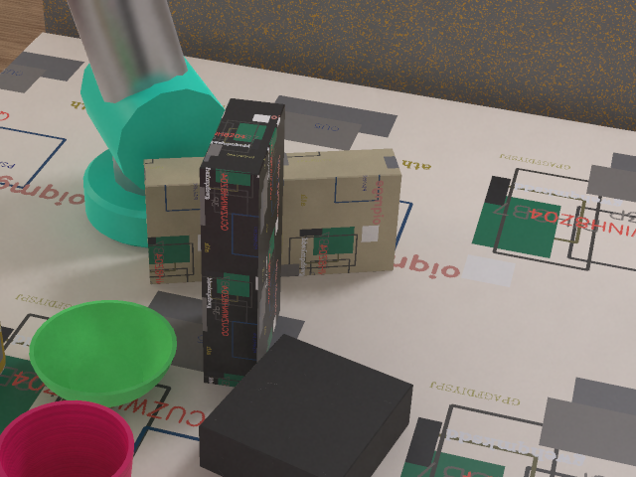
farther item, the spot at pixel x=236, y=177 vs the spot at pixel x=288, y=260	spot at pixel x=288, y=260
farthest of the spot at pixel x=274, y=459 and the box at x=317, y=214	box at x=317, y=214
the bowl at x=103, y=352 distance to camera (centimeters)	89.1
distance camera to the spot at pixel x=496, y=204 (centimeters)	106.7
the spot at pixel x=96, y=94 distance to camera (centimeters)	97.5
the spot at pixel x=462, y=112 depth estimate (centimeters)	118.9
the spot at pixel x=540, y=140 depth value (centimeters)	115.4
est. distance the bowl at x=103, y=352 to the spot at pixel x=236, y=177 (centimeters)	19.5
